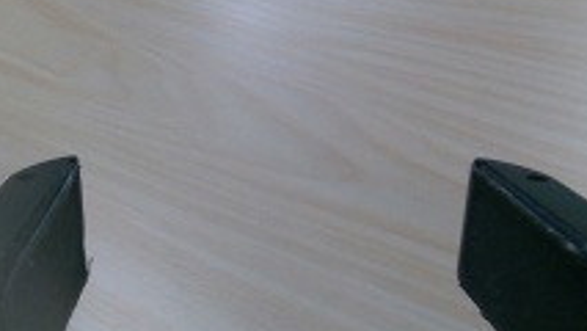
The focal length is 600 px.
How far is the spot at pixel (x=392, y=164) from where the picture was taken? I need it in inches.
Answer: 7.9 inches
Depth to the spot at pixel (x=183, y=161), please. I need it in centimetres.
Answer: 20.4 centimetres
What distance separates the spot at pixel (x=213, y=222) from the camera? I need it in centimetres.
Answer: 18.7 centimetres
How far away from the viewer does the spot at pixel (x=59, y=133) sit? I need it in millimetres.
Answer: 216 millimetres
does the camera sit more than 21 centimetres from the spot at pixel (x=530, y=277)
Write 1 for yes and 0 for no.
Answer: 0
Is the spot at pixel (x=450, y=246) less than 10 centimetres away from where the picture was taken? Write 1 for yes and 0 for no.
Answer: 0
